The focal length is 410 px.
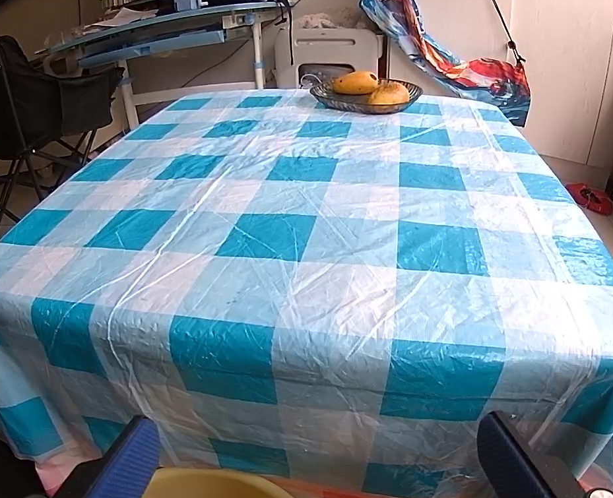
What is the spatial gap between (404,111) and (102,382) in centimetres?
44.2

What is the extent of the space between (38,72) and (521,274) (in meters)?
1.138

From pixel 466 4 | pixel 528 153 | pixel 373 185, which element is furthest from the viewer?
pixel 466 4

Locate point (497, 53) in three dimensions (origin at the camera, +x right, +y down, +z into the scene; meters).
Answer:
(0.598, -0.654, 1.101)

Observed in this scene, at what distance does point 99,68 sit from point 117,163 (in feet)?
4.097

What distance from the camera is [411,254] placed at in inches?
9.08

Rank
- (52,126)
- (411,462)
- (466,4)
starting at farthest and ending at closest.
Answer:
1. (466,4)
2. (52,126)
3. (411,462)

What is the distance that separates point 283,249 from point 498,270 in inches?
4.95

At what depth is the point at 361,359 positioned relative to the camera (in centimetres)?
17.4

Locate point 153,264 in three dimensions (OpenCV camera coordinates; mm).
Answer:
(-92, 8, 233)

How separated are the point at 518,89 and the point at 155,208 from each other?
1.227 metres

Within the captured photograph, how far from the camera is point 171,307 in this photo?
200 millimetres

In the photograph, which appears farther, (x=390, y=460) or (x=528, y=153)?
(x=528, y=153)

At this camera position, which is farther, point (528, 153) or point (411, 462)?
point (528, 153)

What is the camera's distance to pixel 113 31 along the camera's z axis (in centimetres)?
103.8

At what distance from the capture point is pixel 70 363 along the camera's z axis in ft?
0.716

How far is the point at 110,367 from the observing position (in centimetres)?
21.2

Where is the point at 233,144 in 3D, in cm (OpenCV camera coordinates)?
(-7.4, -10.9, 40.3)

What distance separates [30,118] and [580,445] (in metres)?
1.223

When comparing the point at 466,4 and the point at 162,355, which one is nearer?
the point at 162,355

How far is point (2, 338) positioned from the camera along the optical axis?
23.1cm

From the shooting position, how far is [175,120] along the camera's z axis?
0.496 meters

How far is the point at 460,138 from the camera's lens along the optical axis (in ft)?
1.314
